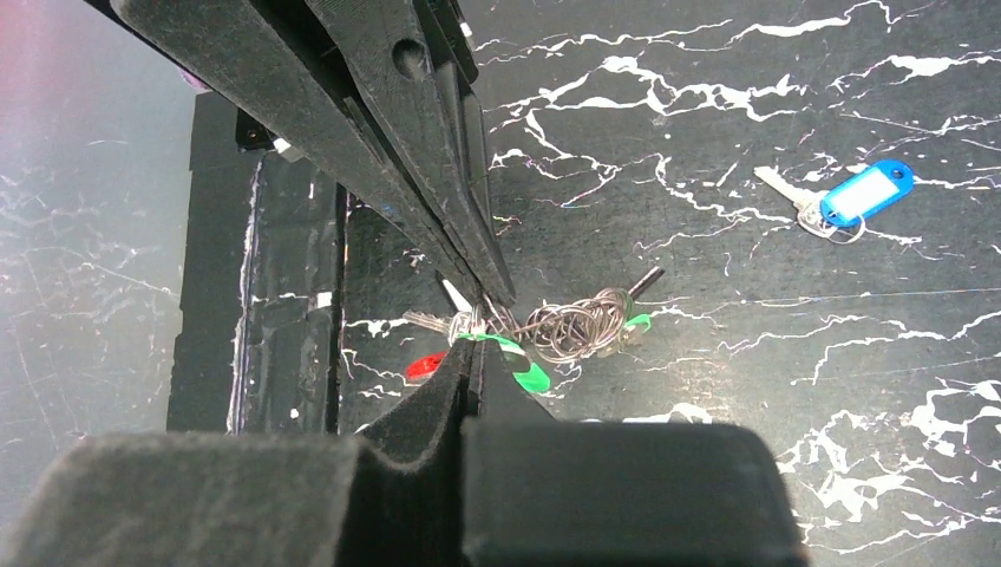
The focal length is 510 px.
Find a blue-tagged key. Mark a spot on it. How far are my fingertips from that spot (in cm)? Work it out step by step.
Where the fingertips would meet: at (474, 349), depth: about 14.9 cm
Blue-tagged key: at (877, 188), depth: about 26.6 cm
Forward = object depth - fingertip depth = 26.6 - 14.9 = 11.7 cm
Right of the fingertips: about 20.5 cm
Down from the fingertips: about -7.0 cm
Straight-line distance = sqrt(forward^2 + right^2 + down^2) = sqrt(11.7^2 + 20.5^2 + (-7.0)^2) = 24.6 cm
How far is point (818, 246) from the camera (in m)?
0.27
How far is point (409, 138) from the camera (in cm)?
13.0
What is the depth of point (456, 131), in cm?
15.4
